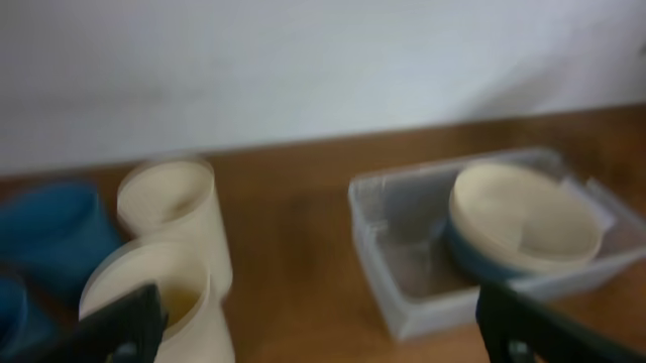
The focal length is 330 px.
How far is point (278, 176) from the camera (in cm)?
58.6
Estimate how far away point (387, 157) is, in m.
0.630
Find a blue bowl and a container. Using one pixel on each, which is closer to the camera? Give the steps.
Blue bowl: pixel (43, 257), depth ≈ 27.2 cm
Container: pixel (425, 291), depth ≈ 42.1 cm
Depths: 27.2 < 42.1
Closer to the camera: blue bowl
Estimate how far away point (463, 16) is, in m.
0.576
